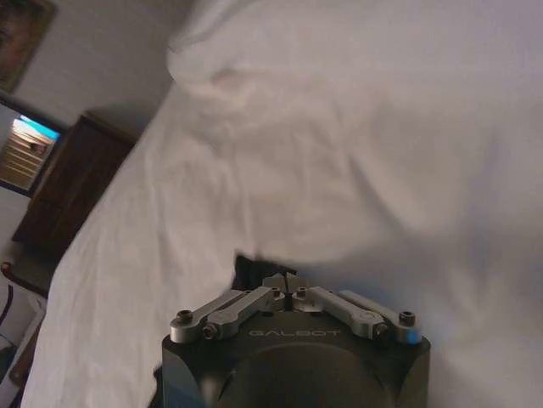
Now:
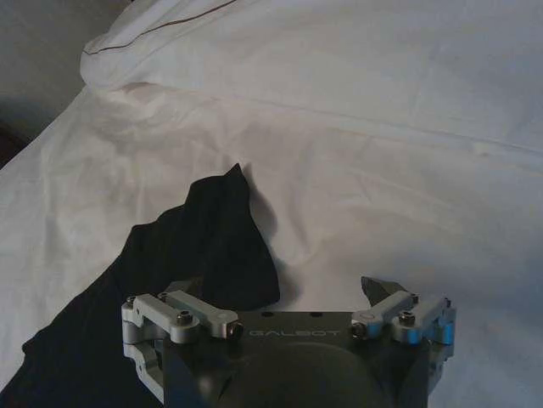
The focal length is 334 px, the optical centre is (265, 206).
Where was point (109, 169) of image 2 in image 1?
[209, 175]
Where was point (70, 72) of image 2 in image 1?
[160, 70]
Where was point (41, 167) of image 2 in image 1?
[146, 172]
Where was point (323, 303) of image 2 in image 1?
out of view
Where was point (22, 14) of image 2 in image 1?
[116, 25]
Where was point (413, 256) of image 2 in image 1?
out of view
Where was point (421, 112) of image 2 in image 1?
out of view
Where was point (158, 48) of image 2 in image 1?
[243, 30]
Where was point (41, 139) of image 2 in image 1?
[144, 143]
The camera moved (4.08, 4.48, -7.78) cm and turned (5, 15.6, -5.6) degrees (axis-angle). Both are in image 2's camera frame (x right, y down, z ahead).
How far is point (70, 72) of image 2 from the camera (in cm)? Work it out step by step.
Same point in image 1: (160, 70)
Lens distortion: small
Without the rotation = (160, 70) rotated by (-5, -15.6, 5.6) degrees = (69, 73)
Shift in x = 69 − 70 = -1 px, too small to triangulate
Estimated depth ≈ 293.2 cm
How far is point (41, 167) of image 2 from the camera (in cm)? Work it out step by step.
Same point in image 1: (146, 172)
Lens distortion: small
Without the rotation = (146, 172) rotated by (-5, -15.6, 5.6) degrees = (34, 181)
Shift in y = 181 − 167 = 14 px
Pixels from centre = 181 − 206 = -25 px
Depth = (focal length × move down − pixels from centre × move ahead) / shift = (334 × 4.48 − (-25) × (-7.78)) / 14 = (1496.32 − 194.5) / 14 = 1301.82 / 14 = 93.0 cm
